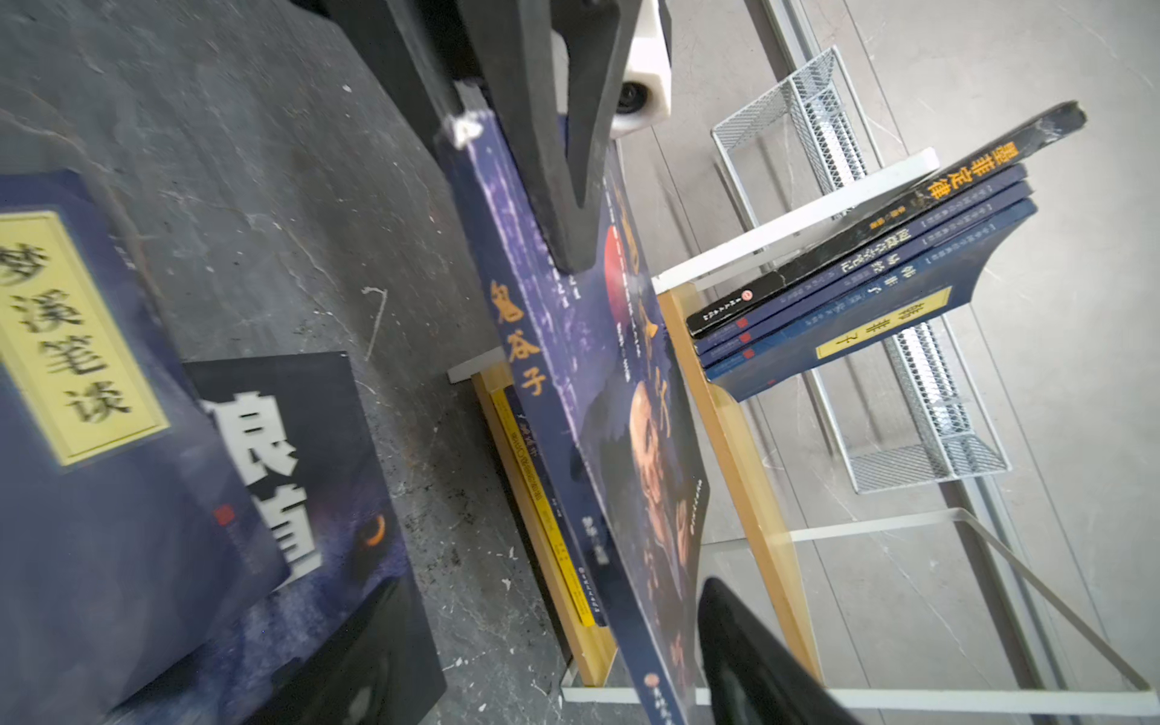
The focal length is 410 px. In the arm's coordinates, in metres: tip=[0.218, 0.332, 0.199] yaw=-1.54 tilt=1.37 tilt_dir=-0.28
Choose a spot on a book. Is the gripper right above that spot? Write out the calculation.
Book: pixel (896, 212)
Going straight down, the gripper lands at: (208, 660)
Error right in the picture ≈ 0.119 m
Error up in the picture ≈ 0.191 m
Picture right, in the arm's axes = (cos(yaw), sin(yaw)) = (cos(-1.54), sin(-1.54)) = (0.031, -1.000)
Picture up, in the arm's axes = (-sin(yaw), cos(yaw)) = (1.000, 0.031)
Move = error right × picture right + error up × picture up = 0.119 × (0.031, -1.000) + 0.191 × (1.000, 0.031) = (0.195, -0.113) m
Goal = tip + move = (0.218, 0.332) + (0.195, -0.113) = (0.413, 0.219) m
Length of the move = √(0.195² + (-0.113)²) = 0.225 m
Lined up (within 0.02 m)? 0.225 ≥ 0.02, so no
